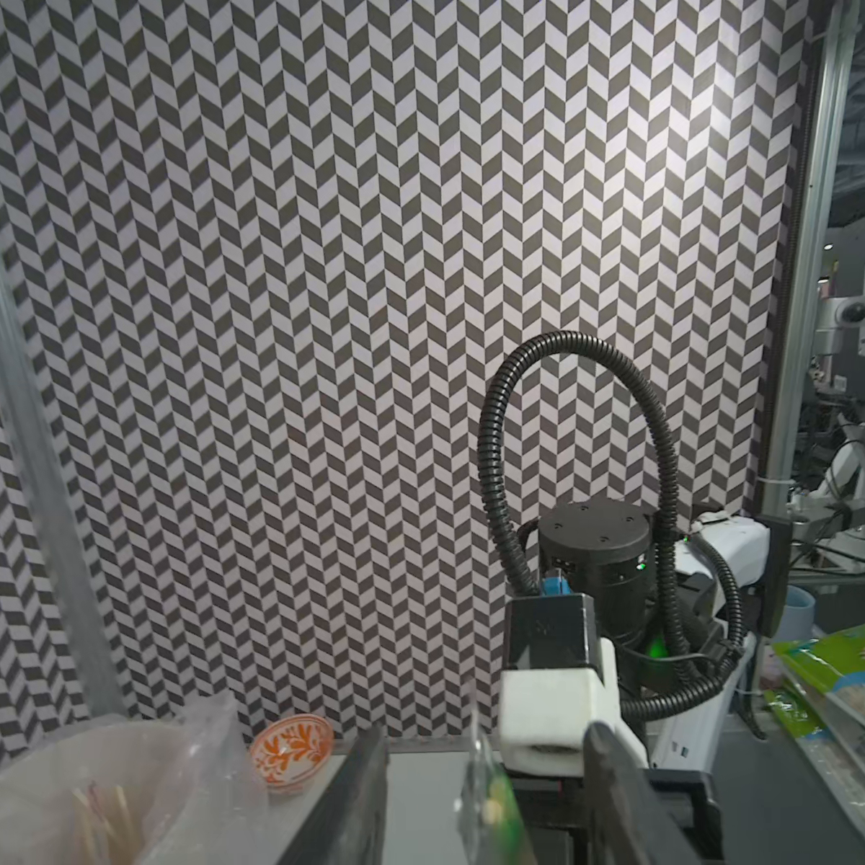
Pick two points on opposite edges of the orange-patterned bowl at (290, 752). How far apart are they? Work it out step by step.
Real span ≈ 9.3 cm
Edges: (275, 721), (313, 776)
Span in the image = √((313 − 275)² + (776 − 721)²) = 67 px
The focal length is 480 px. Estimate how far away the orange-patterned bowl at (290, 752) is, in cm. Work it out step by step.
Depth = focal length × real span ÷ span in the image = 480 × 9.3 ÷ 67 = 66.6 cm
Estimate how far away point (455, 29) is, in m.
0.525
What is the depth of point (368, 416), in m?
0.649
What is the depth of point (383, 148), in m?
0.559
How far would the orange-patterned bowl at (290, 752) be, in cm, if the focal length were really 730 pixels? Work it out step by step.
Depth = focal length × real span ÷ span in the image = 730 × 9.3 ÷ 67 = 101.3 cm
